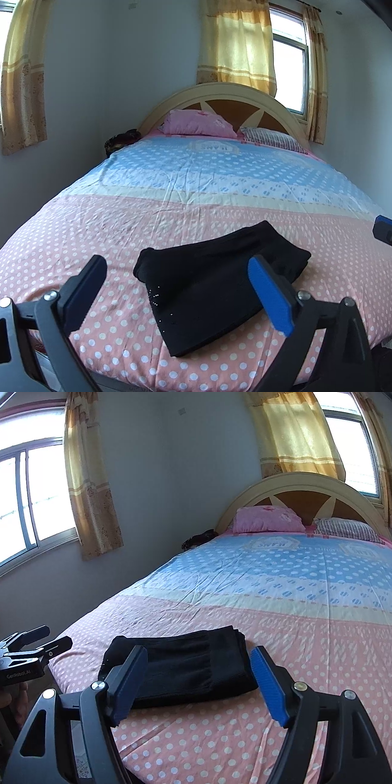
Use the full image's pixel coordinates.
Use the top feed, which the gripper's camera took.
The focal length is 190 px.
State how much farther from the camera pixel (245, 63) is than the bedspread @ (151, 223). approx. 1.145 m
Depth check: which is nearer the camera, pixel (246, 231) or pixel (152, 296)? pixel (152, 296)
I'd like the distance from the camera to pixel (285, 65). approx. 1.583 m
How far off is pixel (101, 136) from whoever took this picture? approx. 1.865 m
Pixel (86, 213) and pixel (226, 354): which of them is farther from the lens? pixel (86, 213)
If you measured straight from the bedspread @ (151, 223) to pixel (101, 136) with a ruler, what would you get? approx. 1.914 m
